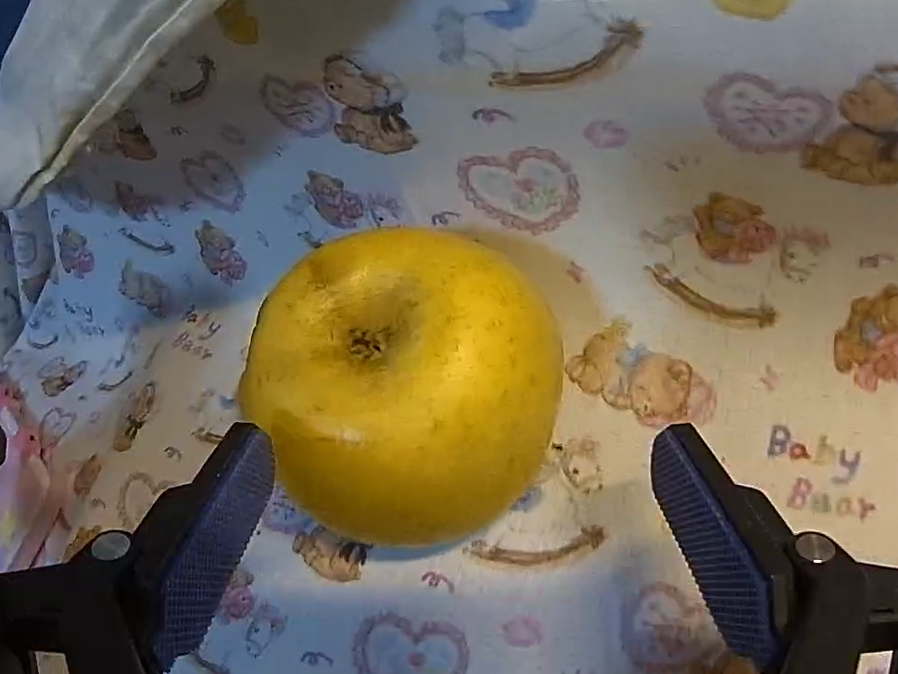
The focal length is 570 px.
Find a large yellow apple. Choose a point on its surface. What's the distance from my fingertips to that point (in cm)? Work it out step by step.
Where the fingertips would meet: pixel (469, 434), depth: about 12.9 cm
Large yellow apple: pixel (409, 380), depth: about 12.1 cm
Forward = object depth - fingertip depth = 12.1 - 12.9 = -0.8 cm
Right of the fingertips: about -1.3 cm
Down from the fingertips: about -1.4 cm
Total distance = sqrt(forward^2 + right^2 + down^2) = sqrt((-0.8)^2 + (-1.3)^2 + (-1.4)^2) = 2.1 cm
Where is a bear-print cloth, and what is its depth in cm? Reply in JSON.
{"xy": [789, 227], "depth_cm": 13.3}
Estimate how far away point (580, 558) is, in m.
0.145
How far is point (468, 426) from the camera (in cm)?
11.9
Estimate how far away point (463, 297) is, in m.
0.128
